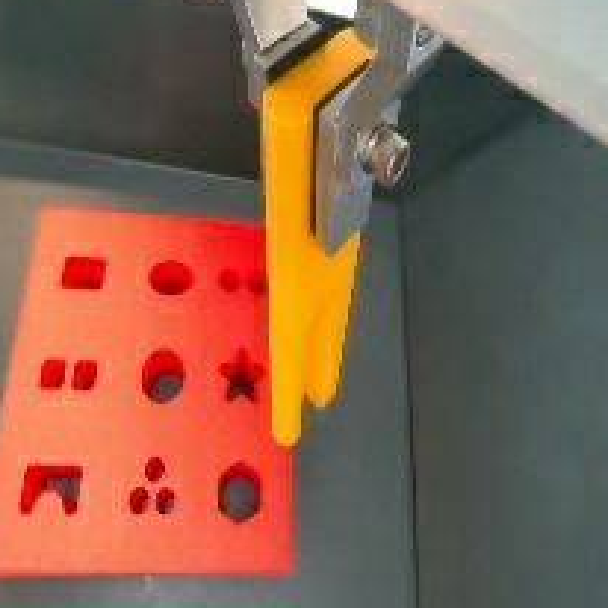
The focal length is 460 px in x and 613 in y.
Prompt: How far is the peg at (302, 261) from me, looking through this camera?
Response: 158 mm.

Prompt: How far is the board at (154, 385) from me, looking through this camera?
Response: 415 mm.

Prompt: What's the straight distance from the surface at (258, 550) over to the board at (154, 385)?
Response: 146 mm.

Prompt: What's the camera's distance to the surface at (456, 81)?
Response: 437 mm.

